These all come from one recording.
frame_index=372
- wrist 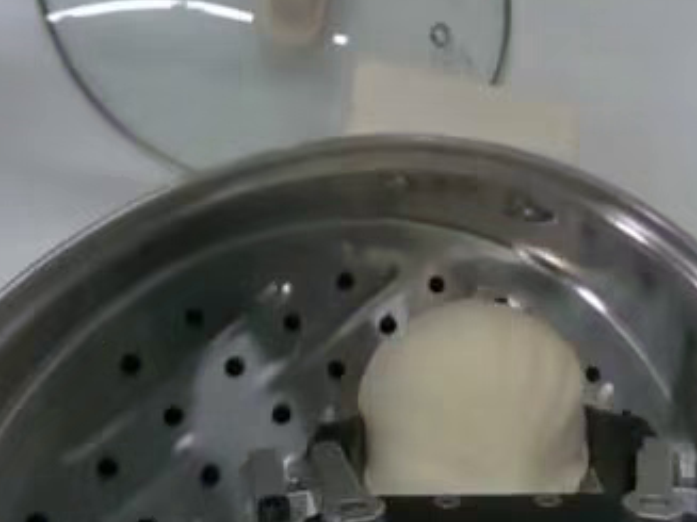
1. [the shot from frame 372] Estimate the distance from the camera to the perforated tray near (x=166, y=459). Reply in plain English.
About 24.2 centimeters from the camera.
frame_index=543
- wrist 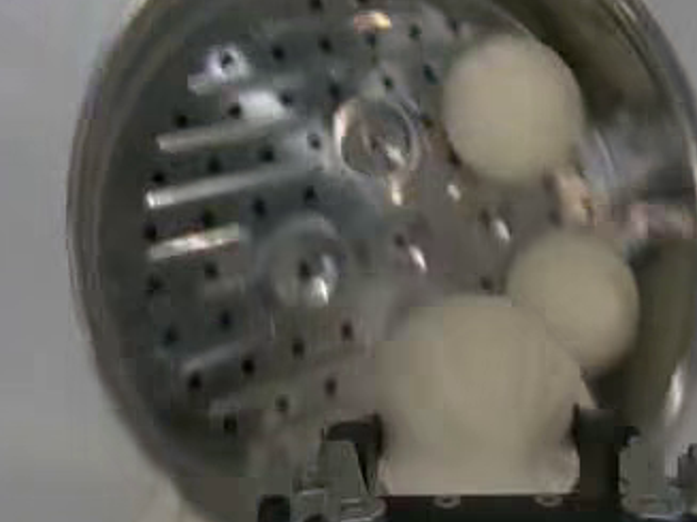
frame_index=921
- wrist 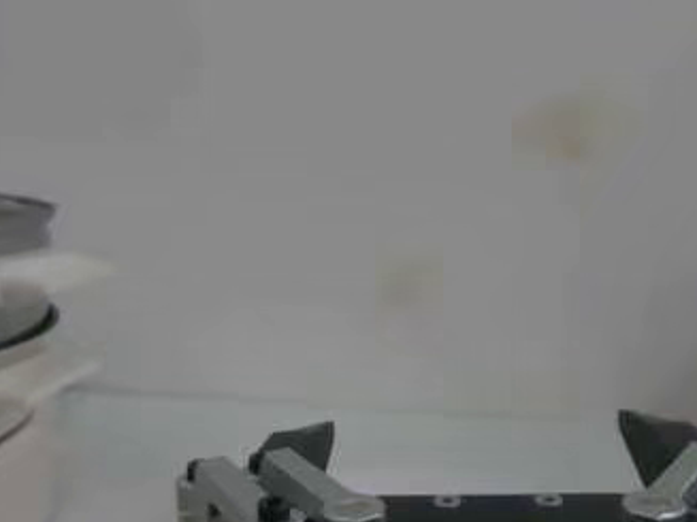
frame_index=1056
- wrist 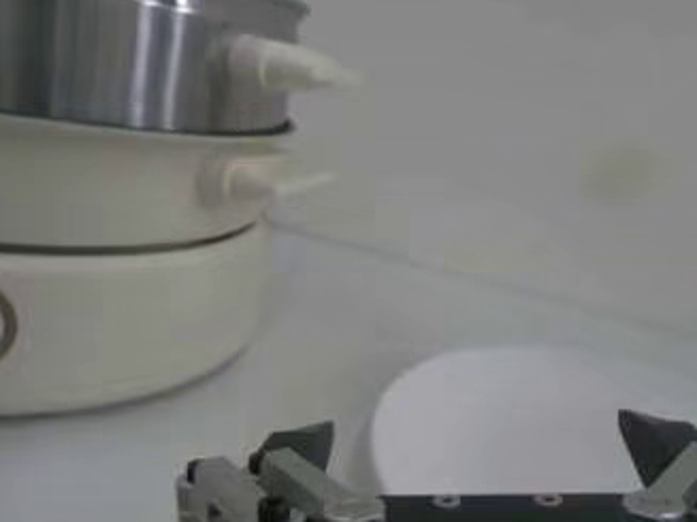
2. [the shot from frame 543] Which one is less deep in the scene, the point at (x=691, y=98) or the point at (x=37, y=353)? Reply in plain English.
It's the point at (x=691, y=98).
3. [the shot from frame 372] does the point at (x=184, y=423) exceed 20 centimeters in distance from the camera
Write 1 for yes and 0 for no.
1
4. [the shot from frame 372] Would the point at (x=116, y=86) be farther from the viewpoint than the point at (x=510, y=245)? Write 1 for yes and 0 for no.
1
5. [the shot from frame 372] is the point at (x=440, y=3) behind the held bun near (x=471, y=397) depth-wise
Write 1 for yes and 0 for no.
1
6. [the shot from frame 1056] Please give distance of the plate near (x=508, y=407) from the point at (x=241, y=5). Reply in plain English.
The distance is about 27.6 centimeters.
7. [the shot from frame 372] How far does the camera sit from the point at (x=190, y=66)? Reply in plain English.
The depth is 42.7 centimeters.
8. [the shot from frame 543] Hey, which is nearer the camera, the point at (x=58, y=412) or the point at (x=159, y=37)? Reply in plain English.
The point at (x=159, y=37) is closest.
